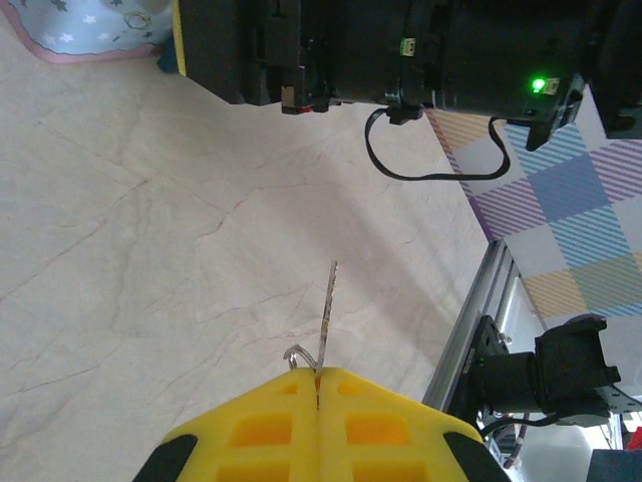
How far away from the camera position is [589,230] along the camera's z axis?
618 mm

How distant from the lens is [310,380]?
3.28 inches

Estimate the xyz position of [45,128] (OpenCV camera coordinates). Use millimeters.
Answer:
(-140, -59, 202)

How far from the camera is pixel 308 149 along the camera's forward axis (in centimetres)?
36.0

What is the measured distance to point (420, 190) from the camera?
506 mm

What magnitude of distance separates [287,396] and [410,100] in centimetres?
14.9

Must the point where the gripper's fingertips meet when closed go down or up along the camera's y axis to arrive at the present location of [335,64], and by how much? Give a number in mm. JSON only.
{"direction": "up", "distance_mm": 119}

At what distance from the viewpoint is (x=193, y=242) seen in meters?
0.24

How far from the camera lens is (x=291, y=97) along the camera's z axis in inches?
7.18

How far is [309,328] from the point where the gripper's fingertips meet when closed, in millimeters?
204

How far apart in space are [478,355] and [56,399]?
0.43 metres

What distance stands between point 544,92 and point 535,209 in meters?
0.56

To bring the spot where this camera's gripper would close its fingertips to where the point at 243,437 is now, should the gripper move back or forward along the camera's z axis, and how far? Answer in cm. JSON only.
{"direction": "back", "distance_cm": 2.2}

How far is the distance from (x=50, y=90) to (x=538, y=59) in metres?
0.23

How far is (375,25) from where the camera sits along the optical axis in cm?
17.0

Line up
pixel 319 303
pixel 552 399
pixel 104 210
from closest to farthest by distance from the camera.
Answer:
pixel 104 210 < pixel 319 303 < pixel 552 399

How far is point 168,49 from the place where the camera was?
25.6 centimetres

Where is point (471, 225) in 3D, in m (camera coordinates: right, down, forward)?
(0.240, -0.026, 0.602)

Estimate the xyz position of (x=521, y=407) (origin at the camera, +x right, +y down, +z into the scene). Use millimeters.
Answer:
(213, 171, 404)

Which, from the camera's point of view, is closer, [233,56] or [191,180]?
[233,56]

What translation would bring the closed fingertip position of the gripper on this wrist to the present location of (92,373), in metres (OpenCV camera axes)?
(-0.106, 0.027, 0.093)

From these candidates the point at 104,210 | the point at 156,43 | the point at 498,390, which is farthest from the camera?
the point at 498,390

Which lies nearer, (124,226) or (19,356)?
(19,356)

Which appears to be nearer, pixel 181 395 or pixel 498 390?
pixel 181 395

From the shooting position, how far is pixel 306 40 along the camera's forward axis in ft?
0.56

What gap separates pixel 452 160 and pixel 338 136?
351 mm

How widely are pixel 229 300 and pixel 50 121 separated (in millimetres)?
140
